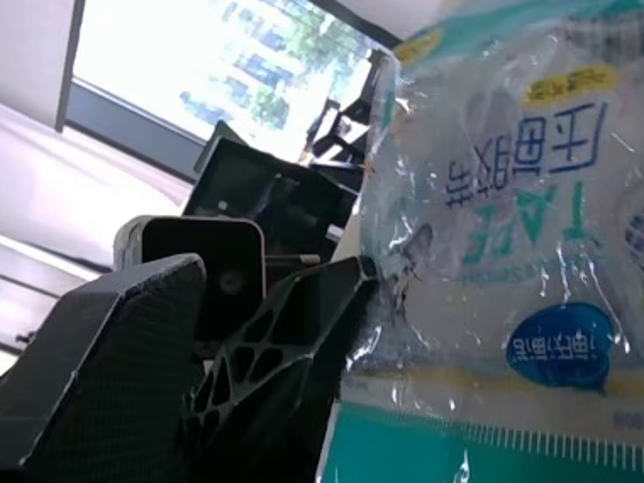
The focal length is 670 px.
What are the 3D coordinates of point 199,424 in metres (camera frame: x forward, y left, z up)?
(0.160, 0.029, -0.044)

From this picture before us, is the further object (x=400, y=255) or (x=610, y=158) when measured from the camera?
(x=400, y=255)

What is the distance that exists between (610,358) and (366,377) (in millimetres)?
51

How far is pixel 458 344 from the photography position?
113 millimetres

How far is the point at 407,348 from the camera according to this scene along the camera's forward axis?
0.406ft

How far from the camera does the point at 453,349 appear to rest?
114 millimetres

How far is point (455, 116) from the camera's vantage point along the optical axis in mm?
130

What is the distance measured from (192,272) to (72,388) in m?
0.038

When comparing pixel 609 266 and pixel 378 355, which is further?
pixel 378 355

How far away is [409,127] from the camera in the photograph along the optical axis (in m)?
0.142

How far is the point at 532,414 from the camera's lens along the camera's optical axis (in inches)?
3.88

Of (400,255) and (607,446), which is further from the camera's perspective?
(400,255)

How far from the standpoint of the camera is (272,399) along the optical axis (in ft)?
0.450

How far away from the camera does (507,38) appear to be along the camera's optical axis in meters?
0.125

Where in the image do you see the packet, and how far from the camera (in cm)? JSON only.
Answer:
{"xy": [539, 258], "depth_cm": 10.3}

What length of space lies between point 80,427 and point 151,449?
0.70 inches

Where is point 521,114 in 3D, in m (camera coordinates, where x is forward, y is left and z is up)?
(0.115, -0.035, 0.022)
